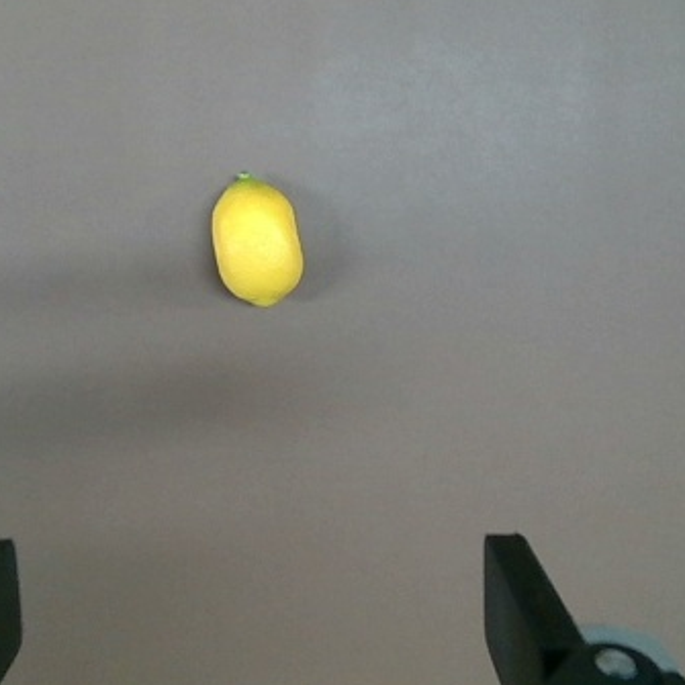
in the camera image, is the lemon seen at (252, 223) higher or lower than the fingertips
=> Higher.
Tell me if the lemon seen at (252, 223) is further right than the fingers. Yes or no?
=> No.
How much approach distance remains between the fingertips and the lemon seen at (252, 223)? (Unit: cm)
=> Approximately 35.6 cm.
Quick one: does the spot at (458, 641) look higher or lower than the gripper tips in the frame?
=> Lower.
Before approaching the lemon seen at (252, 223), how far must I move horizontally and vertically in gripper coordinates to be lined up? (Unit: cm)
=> Left 2.0 cm, up 4.1 cm.
